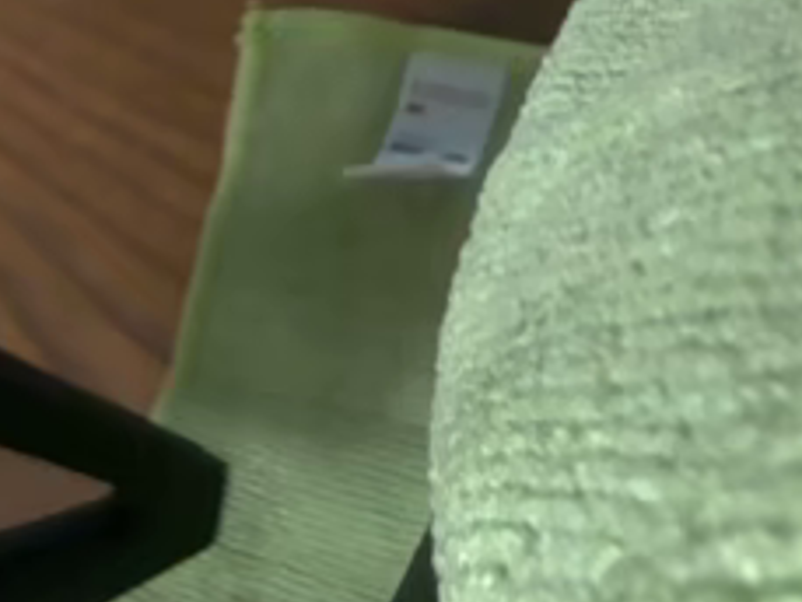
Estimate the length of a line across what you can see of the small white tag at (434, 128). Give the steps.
Physical size: about 2.9 cm
Edge pixels: (408, 176), (473, 60)
Size in the image = sqrt((473 - 408)^2 + (176 - 60)^2) = 133 px
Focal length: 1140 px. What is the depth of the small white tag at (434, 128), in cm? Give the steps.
Depth = focal length * physical size / size in the image = 1140 * 2.9 / 133 = 24.9 cm
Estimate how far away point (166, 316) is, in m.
0.259
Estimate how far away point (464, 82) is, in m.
0.247
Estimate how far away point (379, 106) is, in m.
0.253
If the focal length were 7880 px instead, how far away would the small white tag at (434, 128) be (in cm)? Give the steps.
Depth = focal length * physical size / size in the image = 7880 * 2.9 / 133 = 171.8 cm
